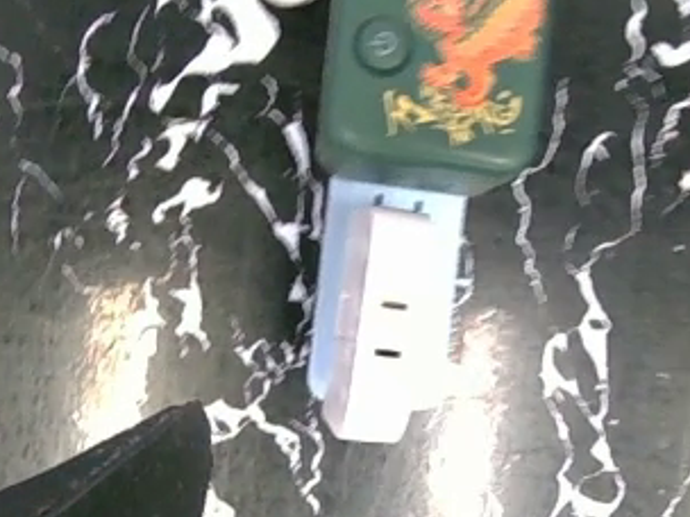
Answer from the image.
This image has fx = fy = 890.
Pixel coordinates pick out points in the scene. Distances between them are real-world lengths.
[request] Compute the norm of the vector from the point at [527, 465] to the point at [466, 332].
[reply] roughly 55 mm
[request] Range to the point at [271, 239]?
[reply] The point at [271, 239] sits about 314 mm away.
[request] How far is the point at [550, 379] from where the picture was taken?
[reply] Roughly 319 mm from the viewpoint.
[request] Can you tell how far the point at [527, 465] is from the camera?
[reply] About 318 mm from the camera.
